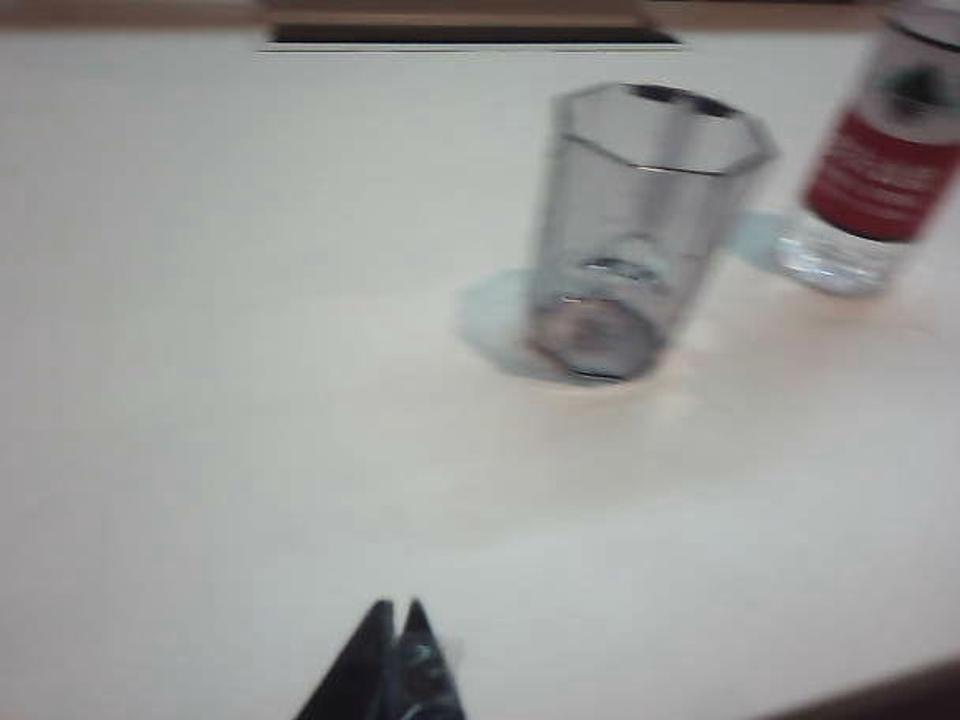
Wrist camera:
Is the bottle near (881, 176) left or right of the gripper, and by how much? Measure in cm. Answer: The left/right gap between the gripper fingers and the bottle near (881, 176) measures 19.8 centimetres to the right.
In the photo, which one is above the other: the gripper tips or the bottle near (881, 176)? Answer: The bottle near (881, 176) appears above the gripper tips in the photo.
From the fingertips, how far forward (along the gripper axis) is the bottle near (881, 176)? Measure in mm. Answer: For the fingertips to be even with the bottle near (881, 176), the arm must advance 266 millimetres.
